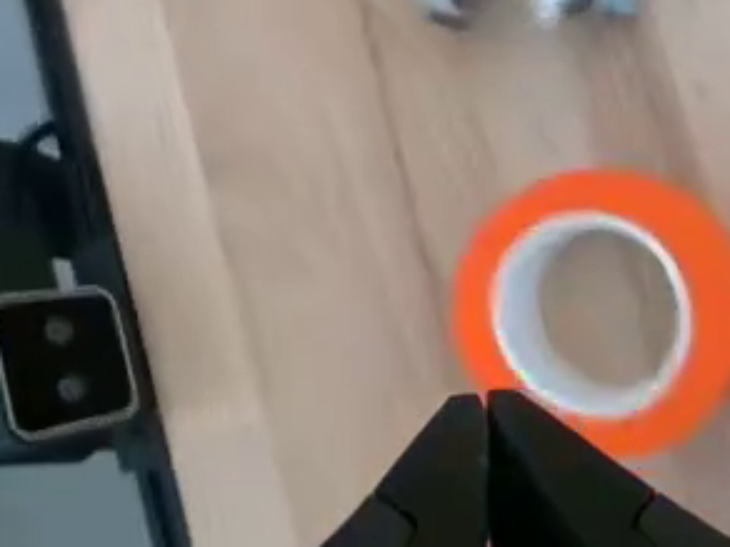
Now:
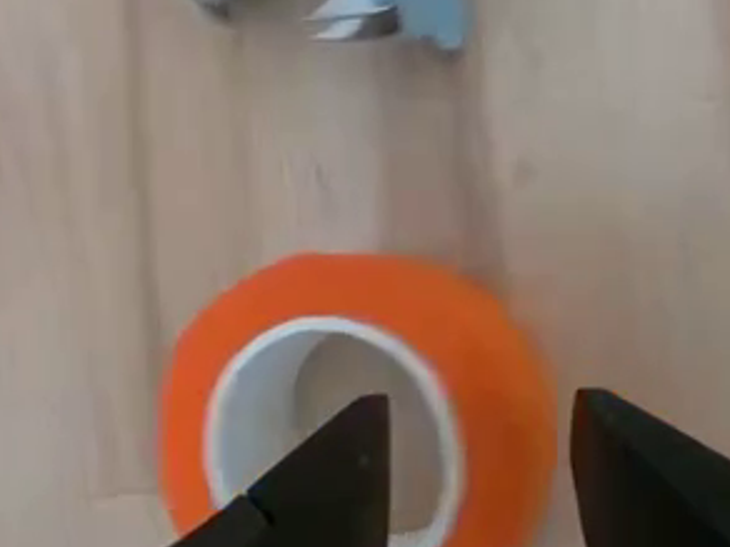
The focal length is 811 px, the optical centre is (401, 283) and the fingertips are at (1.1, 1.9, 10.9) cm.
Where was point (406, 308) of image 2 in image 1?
[629, 202]
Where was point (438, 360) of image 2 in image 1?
[665, 232]
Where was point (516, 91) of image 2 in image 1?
[682, 32]
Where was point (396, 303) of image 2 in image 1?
[621, 199]
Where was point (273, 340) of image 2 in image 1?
[534, 240]
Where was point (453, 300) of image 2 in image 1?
[666, 191]
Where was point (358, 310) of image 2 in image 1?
[595, 207]
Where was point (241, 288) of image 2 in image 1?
[501, 209]
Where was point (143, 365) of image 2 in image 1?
[427, 298]
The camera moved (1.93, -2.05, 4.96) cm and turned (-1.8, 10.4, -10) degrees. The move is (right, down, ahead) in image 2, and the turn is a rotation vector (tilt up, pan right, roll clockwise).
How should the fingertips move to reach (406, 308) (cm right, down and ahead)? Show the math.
In image 1: (629, 202)
Lens distortion: small
Corrected for the turn = (629, 202) rotated by (1.8, -10.4, 10) degrees = (490, 207)
Parallax in y = 207 - 308 = -101 px
Pixels from centre = 207 - 283 = -76 px
Depth = (focal length × move down - pixels from centre × move ahead) / parallax = (811 × (-2.05) - (-76) × 4.96) / (-101) = (-1662.55 - (-376.96)) / (-101) = -1285.59 / (-101) = 12.7 cm
Right of the camera = (x - centre x) × depth / focal length = (406 - 401) × 12.7 / 811 = 0.1 cm
Down from the camera = (y - centre y) × depth / focal length = (308 - 283) × 12.7 / 811 = 0.4 cm
Offset = (right, down, depth) - fingertips = (0.1, 0.4, 12.7) - (1.1, 1.9, 10.9) = (-1.0, -1.5, 1.8) cm
Would the fingertips close on that exact spot? no
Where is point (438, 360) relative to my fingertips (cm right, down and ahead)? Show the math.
In image 1: (665, 232)
Lens distortion: small
Corrected for the turn = (665, 232) rotated by (1.8, -10.4, 10) degrees = (517, 241)
Parallax in y = 241 - 360 = -119 px
Pixels from centre = 241 - 283 = -42 px
Depth = (focal length × move down - pixels from centre × move ahead) / parallax = (811 × (-2.05) - (-42) × 4.96) / (-119) = (-1662.55 - (-208.32)) / (-119) = -1454.23 / (-119) = 12.2 cm
Right of the camera = (x - centre x) × depth / focal length = (438 - 401) × 12.2 / 811 = 0.6 cm
Down from the camera = (y - centre y) × depth / focal length = (360 - 283) × 12.2 / 811 = 1.2 cm
Offset = (right, down, depth) - fingertips = (0.6, 1.2, 12.2) - (1.1, 1.9, 10.9) = (-0.5, -0.7, 1.3) cm
Would the fingertips close on that exact spot? maybe
